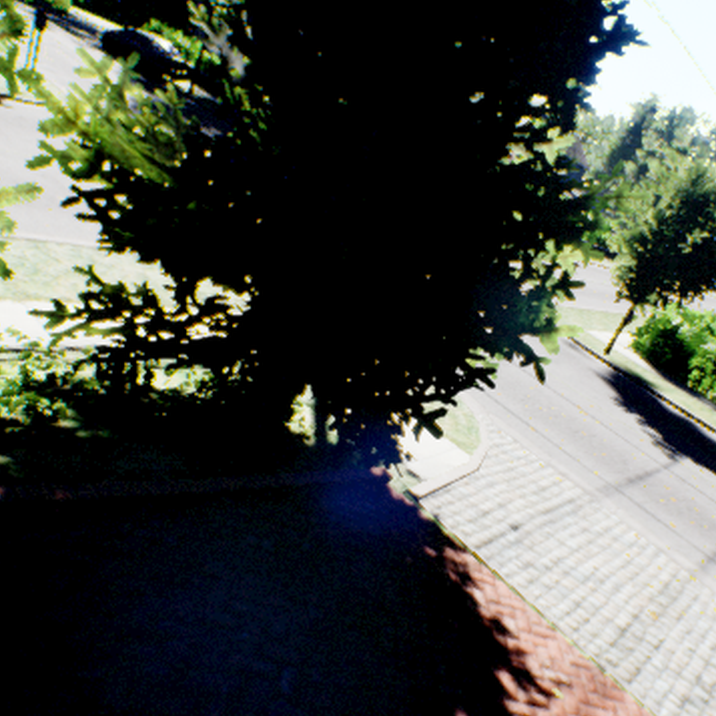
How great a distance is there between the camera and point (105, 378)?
5760 mm

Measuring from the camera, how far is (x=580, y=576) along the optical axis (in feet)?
24.3

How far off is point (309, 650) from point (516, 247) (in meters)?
3.35

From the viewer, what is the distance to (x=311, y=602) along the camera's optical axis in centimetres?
505

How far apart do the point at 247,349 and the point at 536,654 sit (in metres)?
4.14

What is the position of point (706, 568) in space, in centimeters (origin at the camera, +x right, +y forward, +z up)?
(526, 883, -318)

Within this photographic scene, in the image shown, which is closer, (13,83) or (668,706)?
(13,83)

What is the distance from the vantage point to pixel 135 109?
23.6m

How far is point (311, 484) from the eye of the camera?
670cm

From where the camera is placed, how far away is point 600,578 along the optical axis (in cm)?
750

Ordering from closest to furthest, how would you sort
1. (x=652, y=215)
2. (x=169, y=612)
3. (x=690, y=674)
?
(x=169, y=612) < (x=690, y=674) < (x=652, y=215)

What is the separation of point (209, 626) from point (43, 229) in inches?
336

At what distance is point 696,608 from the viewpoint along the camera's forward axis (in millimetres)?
7662

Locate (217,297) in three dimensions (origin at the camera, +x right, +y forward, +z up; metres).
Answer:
(-1.41, 7.10, 0.61)

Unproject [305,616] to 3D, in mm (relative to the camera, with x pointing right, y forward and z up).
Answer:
(-366, 4864, -1959)

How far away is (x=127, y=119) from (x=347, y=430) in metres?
3.64

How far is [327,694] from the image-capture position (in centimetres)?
423

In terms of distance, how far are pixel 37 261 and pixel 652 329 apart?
1782cm

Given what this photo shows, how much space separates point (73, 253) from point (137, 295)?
416 cm

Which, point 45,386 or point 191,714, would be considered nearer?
point 191,714

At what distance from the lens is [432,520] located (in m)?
7.46

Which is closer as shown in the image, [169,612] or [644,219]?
[169,612]

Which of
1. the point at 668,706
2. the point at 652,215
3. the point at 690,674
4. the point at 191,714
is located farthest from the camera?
the point at 652,215
